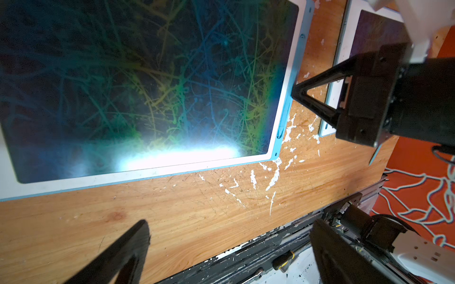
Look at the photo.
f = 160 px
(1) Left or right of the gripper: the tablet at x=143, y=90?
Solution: Compared with the jaws, the tablet at x=143, y=90 is off to the left.
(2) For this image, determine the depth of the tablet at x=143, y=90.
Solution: The tablet at x=143, y=90 lies at roughly 13.1 cm from the camera.
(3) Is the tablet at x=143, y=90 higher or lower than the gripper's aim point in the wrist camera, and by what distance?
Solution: According to the wrist camera, the tablet at x=143, y=90 sits relative to the claw's center line at 6.2 cm up.
